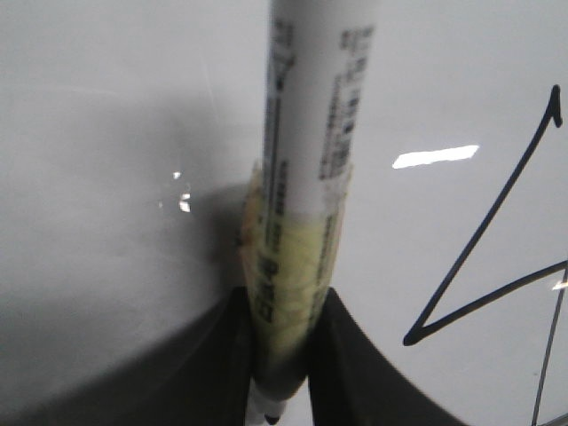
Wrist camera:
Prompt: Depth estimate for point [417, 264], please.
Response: 6.0 in

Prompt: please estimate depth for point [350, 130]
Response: 2.9 in

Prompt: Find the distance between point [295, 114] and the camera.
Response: 2.7 in

